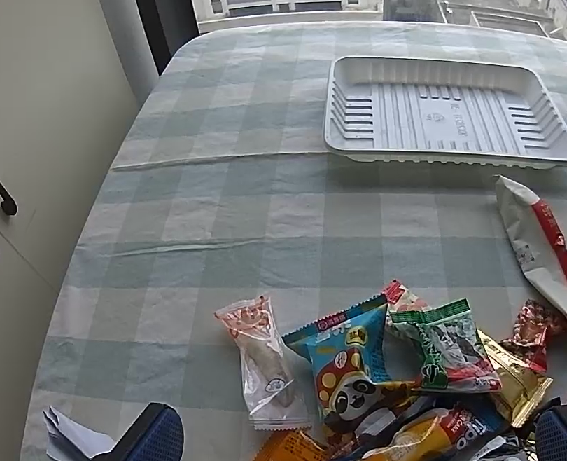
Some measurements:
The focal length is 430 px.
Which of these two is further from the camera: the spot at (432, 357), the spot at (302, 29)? Farther: the spot at (302, 29)
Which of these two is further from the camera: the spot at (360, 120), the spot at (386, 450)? Farther: the spot at (360, 120)
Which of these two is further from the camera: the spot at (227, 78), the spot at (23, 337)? Farther: the spot at (227, 78)
